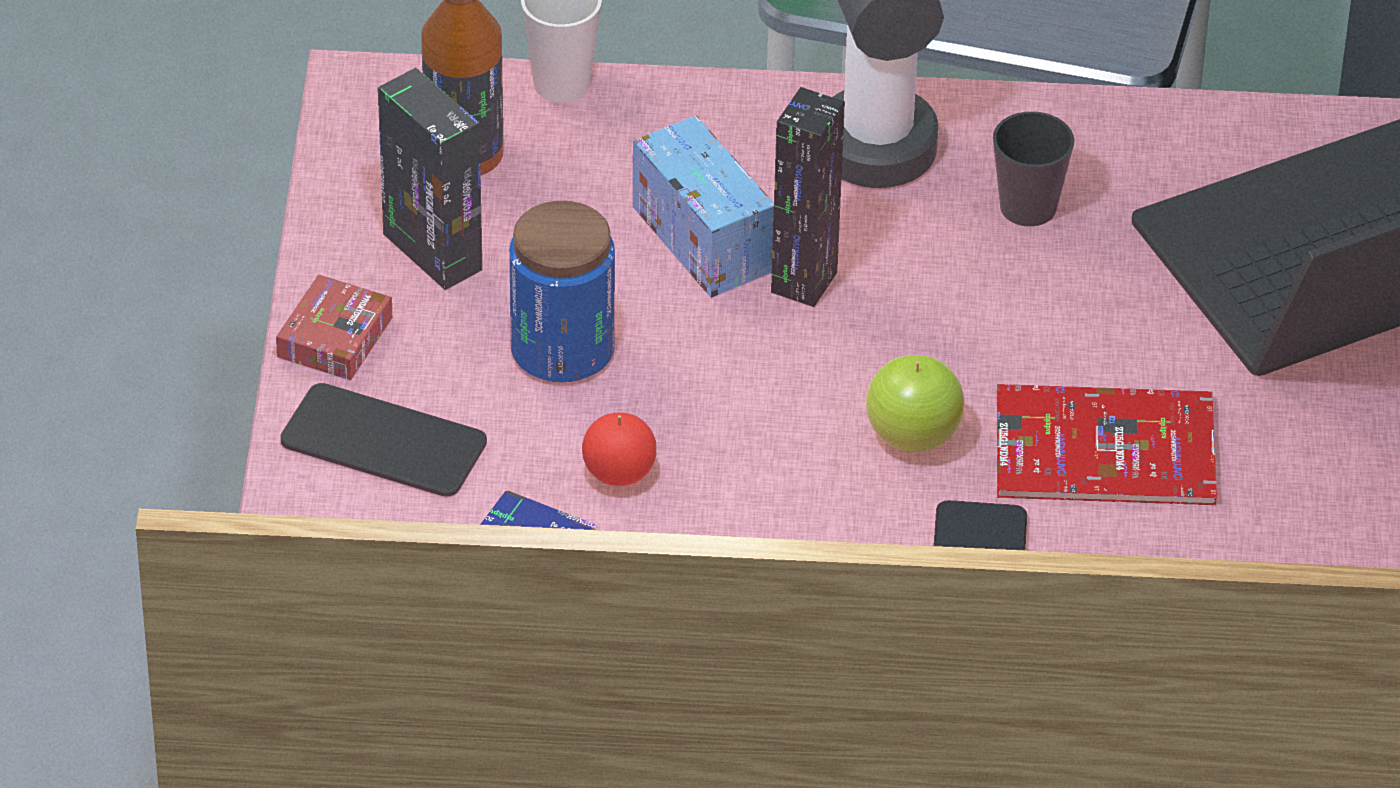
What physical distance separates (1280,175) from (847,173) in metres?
0.38

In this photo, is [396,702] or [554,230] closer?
[396,702]

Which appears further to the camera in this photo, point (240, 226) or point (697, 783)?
point (240, 226)

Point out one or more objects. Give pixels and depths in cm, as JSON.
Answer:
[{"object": "box", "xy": [430, 178], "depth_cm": 458.9}, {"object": "book", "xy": [1105, 444], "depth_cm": 453.5}]

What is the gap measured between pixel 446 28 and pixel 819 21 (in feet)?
3.25

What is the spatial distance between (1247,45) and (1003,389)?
176.7 centimetres

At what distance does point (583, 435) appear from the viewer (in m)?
4.55

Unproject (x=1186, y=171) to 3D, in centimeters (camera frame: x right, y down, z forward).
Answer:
(42.8, -19.6, 478.4)

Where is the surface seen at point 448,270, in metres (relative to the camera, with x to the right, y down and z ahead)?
(-0.215, -0.106, 4.652)

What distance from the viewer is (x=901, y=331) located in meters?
4.64

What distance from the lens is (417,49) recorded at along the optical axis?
6.24 meters

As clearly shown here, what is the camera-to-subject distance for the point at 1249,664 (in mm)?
3946

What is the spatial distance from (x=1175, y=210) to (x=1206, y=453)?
291 mm

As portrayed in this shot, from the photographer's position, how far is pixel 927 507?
4495mm

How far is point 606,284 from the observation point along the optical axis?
4.53 m

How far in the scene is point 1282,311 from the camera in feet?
14.80

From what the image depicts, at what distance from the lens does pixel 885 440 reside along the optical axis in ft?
14.82

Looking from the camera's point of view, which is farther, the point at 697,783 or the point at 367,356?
the point at 367,356
